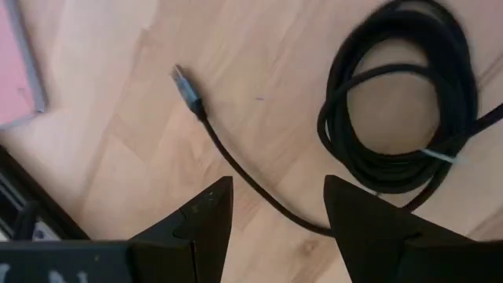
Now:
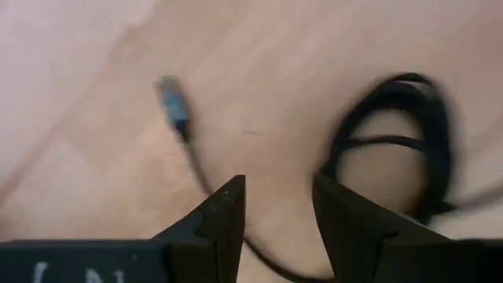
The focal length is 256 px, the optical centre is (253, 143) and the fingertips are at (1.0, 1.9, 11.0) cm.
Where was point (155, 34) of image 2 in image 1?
[164, 30]
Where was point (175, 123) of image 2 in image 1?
[190, 105]
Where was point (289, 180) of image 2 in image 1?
[301, 135]
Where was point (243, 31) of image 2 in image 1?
[233, 5]
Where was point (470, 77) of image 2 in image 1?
out of view
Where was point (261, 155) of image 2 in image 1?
[271, 117]
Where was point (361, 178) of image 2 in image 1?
[371, 114]
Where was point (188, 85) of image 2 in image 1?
[198, 67]
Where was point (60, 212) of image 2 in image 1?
[124, 199]
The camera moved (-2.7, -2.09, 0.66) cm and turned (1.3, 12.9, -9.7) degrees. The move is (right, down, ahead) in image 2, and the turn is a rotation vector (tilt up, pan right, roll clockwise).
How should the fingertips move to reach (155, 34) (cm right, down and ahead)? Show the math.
Same point in image 1: (164, 30)
Lens distortion: small
Without the rotation = (164, 30) rotated by (-1.3, -12.9, 9.7) degrees = (117, 6)
Disparity in x = 117 - 155 = -38 px
Pixels from centre = 117 - 253 = -136 px
Depth = (focal length · move right - pixels from centre · move ahead) / disparity = (256 · (-2.7) - (-136) · 0.66) / (-38) = (-691.2 - (-89.76)) / (-38) = -601.44 / (-38) = 15.8 cm
Right of the camera = (x - centre x) · depth / focal length = (155 - 253) · 15.8 / 256 = -6.0 cm
Down from the camera = (y - centre y) · depth / focal length = (34 - 143) · 15.8 / 256 = -6.7 cm
From the fingertips = (right, down, depth) - fingertips = (-6.0, -6.7, 15.8) - (1.0, 1.9, 11.0) = (-7.0, -8.6, 4.8) cm
Between the fingers? no
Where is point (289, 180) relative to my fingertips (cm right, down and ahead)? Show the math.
Same point in image 1: (301, 135)
Lens distortion: small
Without the rotation = (301, 135) rotated by (-1.3, -12.9, 9.7) degrees = (243, 144)
Disparity in x = 243 - 289 = -46 px
Pixels from centre = 243 - 253 = -10 px
Depth = (focal length · move right - pixels from centre · move ahead) / disparity = (256 · (-2.7) - (-10) · 0.66) / (-46) = (-691.2 - (-6.6)) / (-46) = -684.6 / (-46) = 14.9 cm
Right of the camera = (x - centre x) · depth / focal length = (289 - 253) · 14.9 / 256 = 2.1 cm
Down from the camera = (y - centre y) · depth / focal length = (180 - 143) · 14.9 / 256 = 2.2 cm
From the fingertips = (right, down, depth) - fingertips = (2.1, 2.2, 14.9) - (1.0, 1.9, 11.0) = (1.1, 0.3, 3.9) cm
Between the fingers? no
